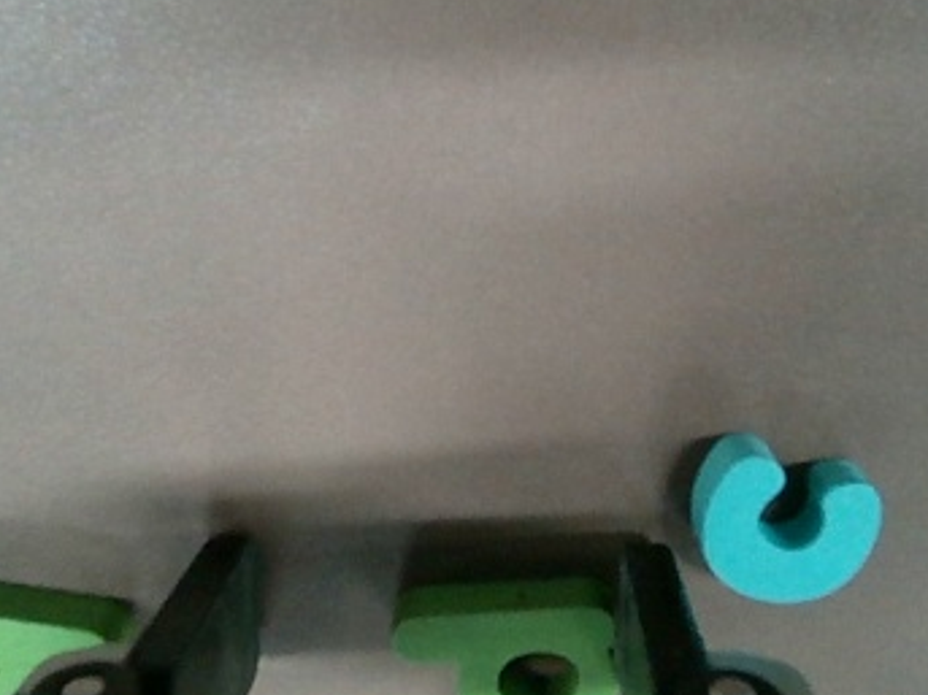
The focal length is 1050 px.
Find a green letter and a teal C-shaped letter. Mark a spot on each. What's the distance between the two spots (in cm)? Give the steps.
Green letter: at (526, 655), depth ≈ 15.7 cm
Teal C-shaped letter: at (783, 523), depth ≈ 15.2 cm
Difference in the image plane ≈ 4.3 cm
Depth difference = 15.7 - 15.2 = 0.5 cm
Straight-line distance = √(difference in the image plane² + depth difference²) = √(4.3² + 0.5²) = 4.3 cm
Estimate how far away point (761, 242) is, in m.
0.142
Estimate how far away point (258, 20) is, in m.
0.132
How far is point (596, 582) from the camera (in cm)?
15.4
